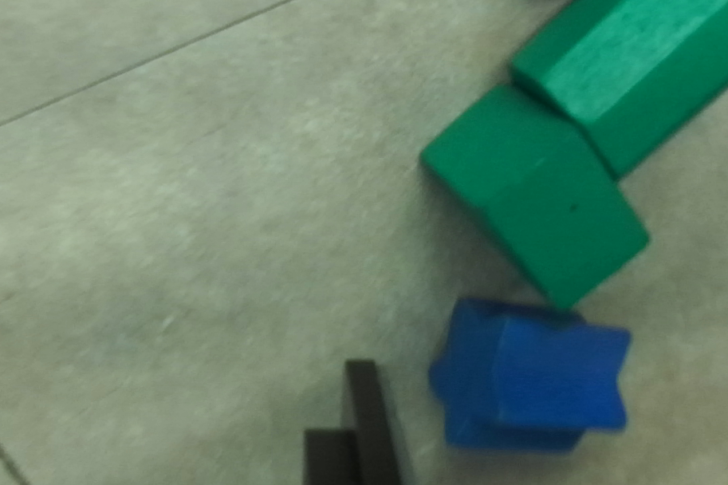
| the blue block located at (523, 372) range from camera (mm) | 223 |
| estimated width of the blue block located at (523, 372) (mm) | 50 |
